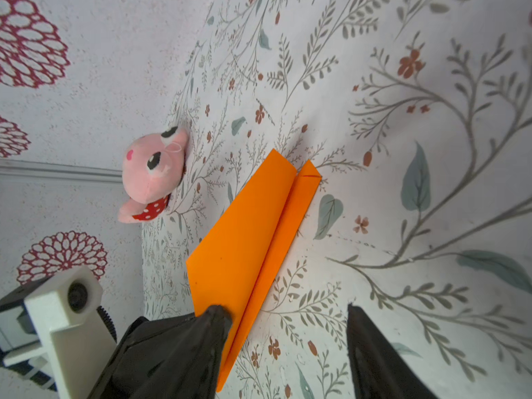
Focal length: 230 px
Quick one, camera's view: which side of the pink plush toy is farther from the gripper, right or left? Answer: left
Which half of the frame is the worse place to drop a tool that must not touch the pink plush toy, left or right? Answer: left
